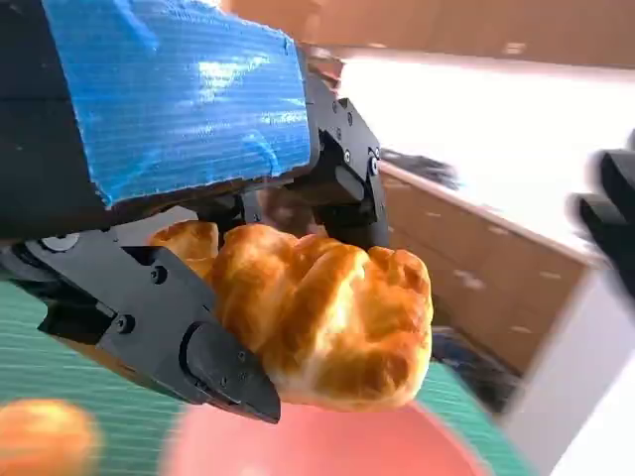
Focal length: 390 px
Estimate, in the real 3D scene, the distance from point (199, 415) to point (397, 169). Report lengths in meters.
2.254 m
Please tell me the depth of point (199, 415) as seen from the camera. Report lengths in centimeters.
21.0 cm
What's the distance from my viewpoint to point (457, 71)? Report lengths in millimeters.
2188 mm
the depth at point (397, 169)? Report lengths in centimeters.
233.3 cm
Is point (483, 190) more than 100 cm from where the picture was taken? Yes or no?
Yes
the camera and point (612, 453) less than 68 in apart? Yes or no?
Yes
